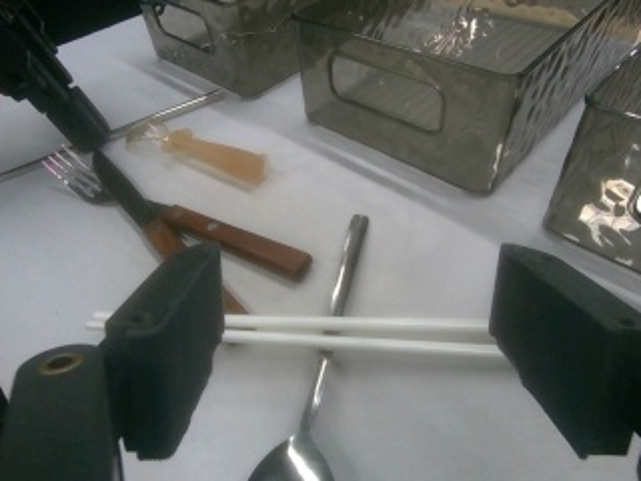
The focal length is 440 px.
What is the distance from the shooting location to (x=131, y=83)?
1.301 feet

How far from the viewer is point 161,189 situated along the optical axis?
0.948 ft

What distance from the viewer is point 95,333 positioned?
0.704ft

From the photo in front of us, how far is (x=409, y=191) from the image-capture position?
268 mm

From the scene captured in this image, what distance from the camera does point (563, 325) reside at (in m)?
0.078

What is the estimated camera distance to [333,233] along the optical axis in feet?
0.817

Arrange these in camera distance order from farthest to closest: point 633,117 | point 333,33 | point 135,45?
point 135,45, point 333,33, point 633,117

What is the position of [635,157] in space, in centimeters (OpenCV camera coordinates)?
(13.0, -3.4, 17.9)

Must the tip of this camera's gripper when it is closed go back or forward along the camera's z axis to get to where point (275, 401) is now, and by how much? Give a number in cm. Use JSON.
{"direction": "forward", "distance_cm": 7.3}

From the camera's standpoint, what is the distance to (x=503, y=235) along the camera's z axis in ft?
0.780

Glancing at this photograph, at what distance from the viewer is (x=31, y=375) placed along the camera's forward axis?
61mm

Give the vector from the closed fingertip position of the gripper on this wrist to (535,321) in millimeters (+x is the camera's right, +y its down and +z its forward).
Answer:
(35, 9, -26)

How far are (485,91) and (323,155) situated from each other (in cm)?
11.8

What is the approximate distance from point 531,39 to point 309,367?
0.367 metres

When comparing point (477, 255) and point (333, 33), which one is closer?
point (477, 255)

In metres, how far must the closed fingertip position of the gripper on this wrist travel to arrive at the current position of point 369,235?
0.135

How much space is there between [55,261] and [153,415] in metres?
0.224

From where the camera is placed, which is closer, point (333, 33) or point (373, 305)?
point (373, 305)

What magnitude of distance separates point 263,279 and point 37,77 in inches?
7.59

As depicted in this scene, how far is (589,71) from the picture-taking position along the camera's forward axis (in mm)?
295

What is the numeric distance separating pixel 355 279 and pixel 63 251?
17.4 centimetres

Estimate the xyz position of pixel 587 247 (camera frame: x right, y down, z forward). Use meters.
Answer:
(0.136, 0.004, 0.221)

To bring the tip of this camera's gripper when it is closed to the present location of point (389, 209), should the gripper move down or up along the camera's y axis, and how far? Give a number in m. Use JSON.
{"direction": "up", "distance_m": 0.025}

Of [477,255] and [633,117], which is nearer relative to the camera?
[633,117]

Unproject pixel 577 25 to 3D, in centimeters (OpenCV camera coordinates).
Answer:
(14.1, -11.8, 23.7)

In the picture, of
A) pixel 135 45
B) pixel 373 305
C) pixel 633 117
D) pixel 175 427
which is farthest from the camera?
pixel 135 45

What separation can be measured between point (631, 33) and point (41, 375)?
43.9 centimetres
